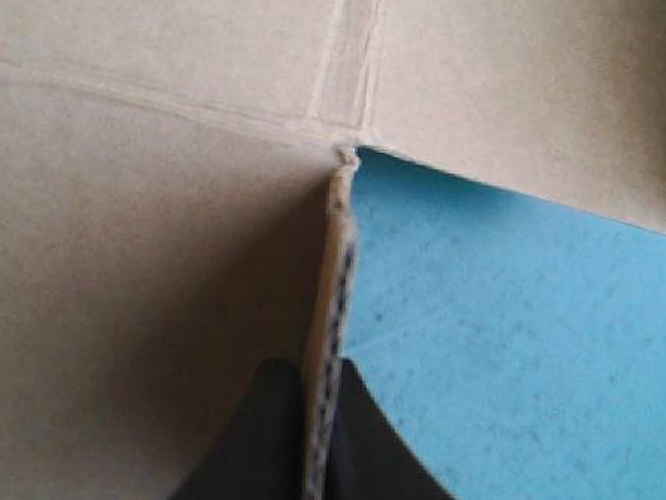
Where along the depth axis is pixel <373, 449>, counting from the camera, in millimetres? Answer: approx. 91 millimetres
Checking: how far is pixel <168, 24> from my camera right now, in millimetres? Answer: approx. 175 millimetres
Looking at this photo, what's the depth of pixel <240, 119>, in millimetres? Answer: approx. 181 millimetres
From where the camera is, is pixel <172, 72> the more distant one compared to pixel <557, 277>? Answer: no
For this image, determine the depth of pixel <291, 12>. I need it in millimetres. Answer: approx. 184 millimetres
What's the depth to pixel <633, 470>, in millimetres? Answer: approx. 256 millimetres
